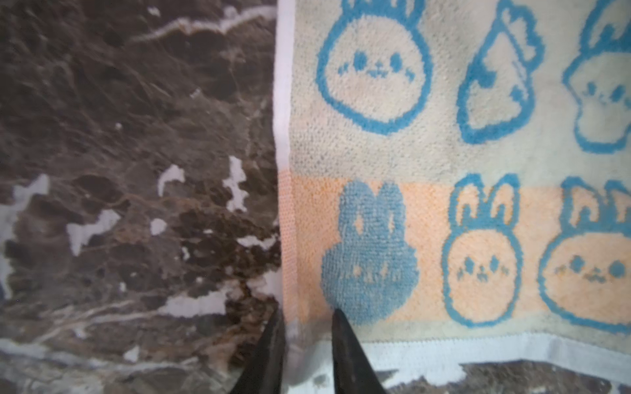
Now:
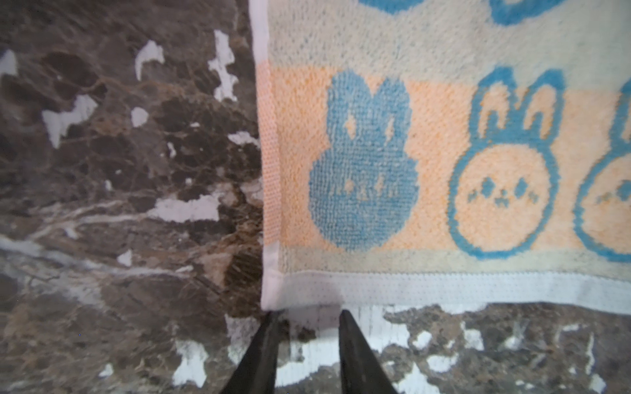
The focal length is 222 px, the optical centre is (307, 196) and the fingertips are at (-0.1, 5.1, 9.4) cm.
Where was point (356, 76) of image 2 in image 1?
[362, 184]
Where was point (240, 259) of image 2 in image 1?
[243, 348]
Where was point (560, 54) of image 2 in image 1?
[515, 164]
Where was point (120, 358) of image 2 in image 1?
out of view
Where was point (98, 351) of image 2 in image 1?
out of view
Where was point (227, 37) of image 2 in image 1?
[240, 161]
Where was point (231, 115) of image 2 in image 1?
[240, 222]
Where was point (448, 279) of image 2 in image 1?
[442, 344]
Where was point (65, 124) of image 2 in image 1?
[88, 234]
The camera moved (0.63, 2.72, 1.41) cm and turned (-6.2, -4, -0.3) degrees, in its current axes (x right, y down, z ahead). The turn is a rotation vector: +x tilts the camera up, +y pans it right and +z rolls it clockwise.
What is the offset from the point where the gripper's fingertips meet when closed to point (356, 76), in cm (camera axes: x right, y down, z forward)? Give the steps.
Match in image 1: (362, 184)
Lens distortion: small
With the camera's turn undone = (362, 184) rotated by (6.2, 4, 0.3) degrees = (380, 160)
Disparity in y = 160 - 76 = 84 px
Pixels from centre = 160 - 196 = -36 px
Depth = (focal length * move down - pixels from centre * move ahead) / disparity = (222 * 2.72 - (-36) * 1.41) / 84 = (603.84 - (-50.76)) / 84 = 654.6 / 84 = 7.8 cm
Right of the camera ≈ 1.7 cm
Down from the camera ≈ -4.0 cm
From the fingertips = (right, down, depth) - fingertips = (1.7, -4.0, 7.8) - (-0.1, 5.1, 9.4) = (1.8, -9.1, -1.6) cm
Would closing now pinch that exact spot? no
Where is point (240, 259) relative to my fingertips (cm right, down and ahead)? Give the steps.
Match in image 1: (243, 348)
Lens distortion: small, but non-square pixels can throw off triangulation
Depth by eye ≈ 9.1 cm
Right of the camera ≈ -2.7 cm
Down from the camera ≈ 2.4 cm
From the fingertips = (right, down, depth) - fingertips = (-2.7, 2.4, 9.1) - (-0.1, 5.1, 9.4) = (-2.6, -2.7, -0.3) cm
Would closing now pinch that exact spot? no
